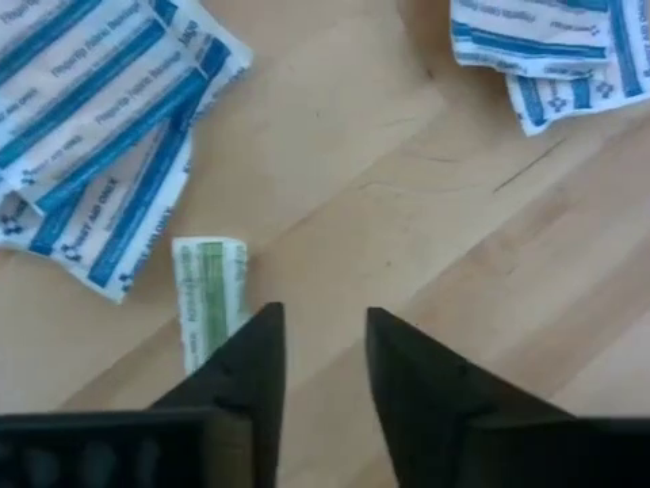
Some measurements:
**What's the camera depth reading for the small greenish packet at column 207, row 288?
1. 0.072 meters 2. 0.133 meters**
2. 0.133 meters

**If you stretched a string from the spot at pixel column 332, row 137 straight to the small greenish packet at column 207, row 288, how long would it be?
1. 0.060 meters 2. 0.013 meters 3. 0.028 meters**
1. 0.060 meters

**am i right that the spot at pixel column 179, row 330 is further from camera than the spot at pixel column 616, row 136
1. No 2. Yes**
1. No

**In three-dimensional space, how far apart are the spot at pixel column 481, row 164 and the spot at pixel column 438, row 172?**
0.016 meters

**Is the gap between the camera and the spot at pixel column 481, row 164 smaller than 0.065 meters?
1. Yes 2. No**
2. No

**Estimate how far from the lens the spot at pixel column 49, row 361 is.
1. 0.126 meters 2. 0.191 meters 3. 0.054 meters 4. 0.083 meters**
1. 0.126 meters

**Distance of the spot at pixel column 264, row 273 relative to the spot at pixel column 49, row 361?
1. 0.011 meters 2. 0.020 meters 3. 0.071 meters 4. 0.038 meters**
3. 0.071 meters

**Give the depth of the spot at pixel column 438, row 172 relative to the camera.
1. 0.150 meters 2. 0.275 meters 3. 0.081 meters 4. 0.506 meters**
1. 0.150 meters

